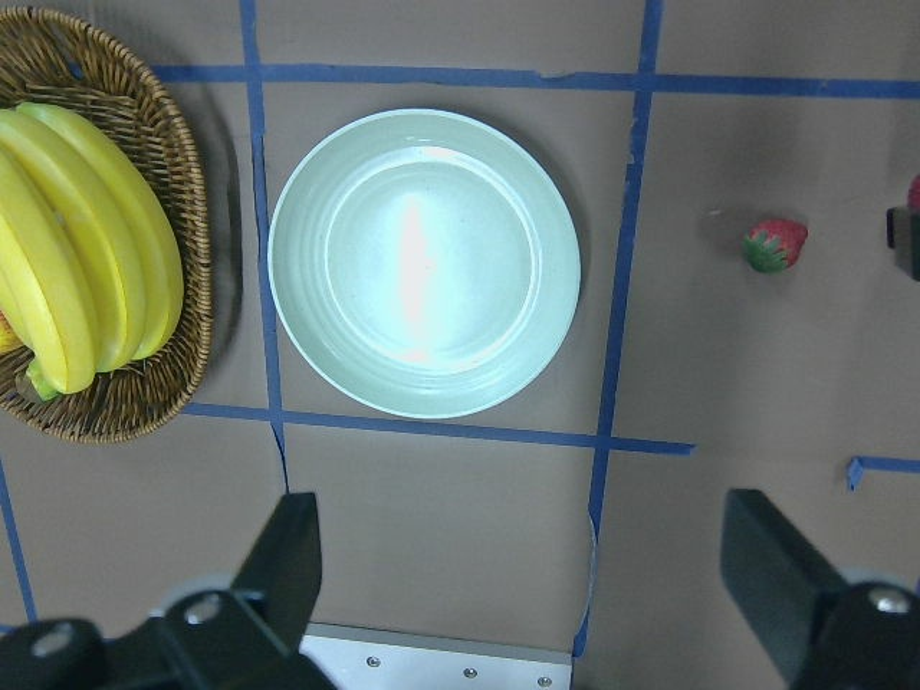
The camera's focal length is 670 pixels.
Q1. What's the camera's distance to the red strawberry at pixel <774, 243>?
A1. roughly 386 millimeters

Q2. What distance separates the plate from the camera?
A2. roughly 438 millimeters

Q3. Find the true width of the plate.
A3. roughly 196 millimeters

